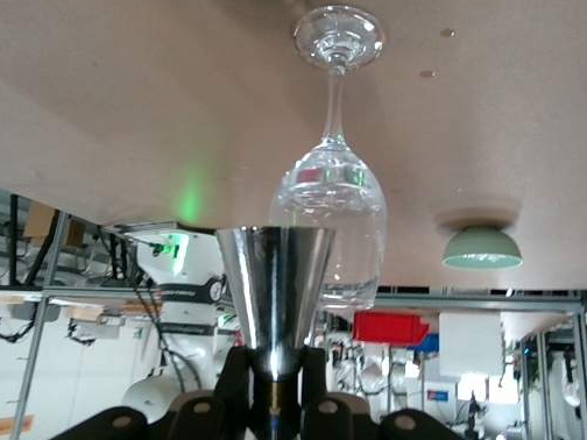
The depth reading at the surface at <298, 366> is 147 mm.
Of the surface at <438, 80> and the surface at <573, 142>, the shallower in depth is the surface at <438, 80>.
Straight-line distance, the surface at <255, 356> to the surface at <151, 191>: 614 mm.
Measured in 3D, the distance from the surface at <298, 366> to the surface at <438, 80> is 308 mm.
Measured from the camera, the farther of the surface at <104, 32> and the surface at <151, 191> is the surface at <151, 191>.
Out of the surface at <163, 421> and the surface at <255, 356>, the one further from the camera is the surface at <255, 356>.
